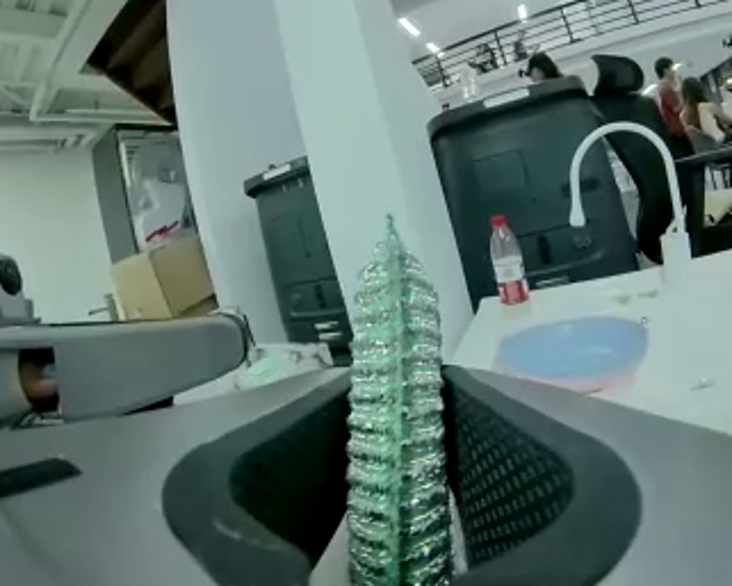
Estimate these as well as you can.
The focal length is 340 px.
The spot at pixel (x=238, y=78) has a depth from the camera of one hundred twenty-five centimetres.
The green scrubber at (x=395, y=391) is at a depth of eight centimetres.
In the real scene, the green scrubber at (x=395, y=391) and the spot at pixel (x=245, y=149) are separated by one hundred fifty-seven centimetres, point to point.
